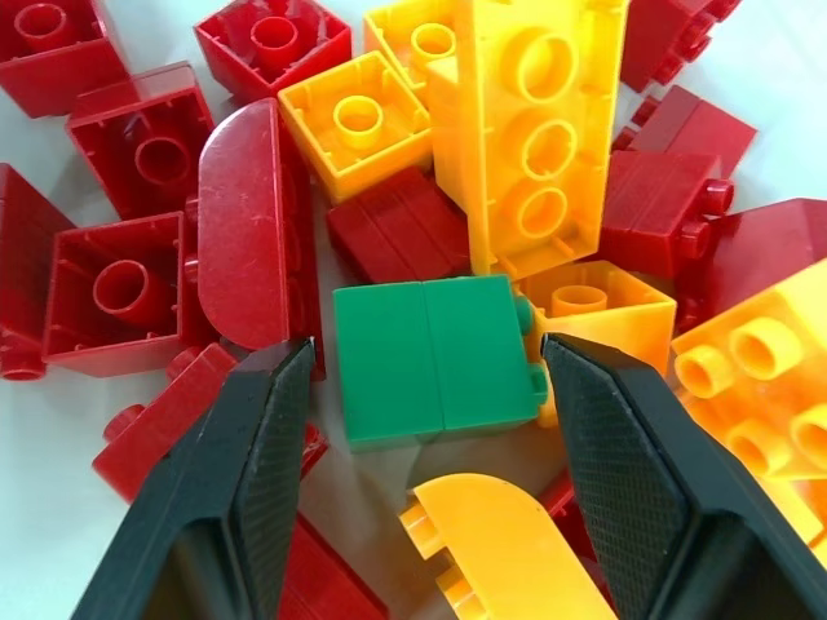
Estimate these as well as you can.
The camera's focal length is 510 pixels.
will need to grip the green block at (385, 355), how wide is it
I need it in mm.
Somewhere near 19 mm.

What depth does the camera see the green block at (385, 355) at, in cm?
It's roughly 10.4 cm from the lens.

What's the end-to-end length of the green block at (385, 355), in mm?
Roughly 32 mm at its longest.

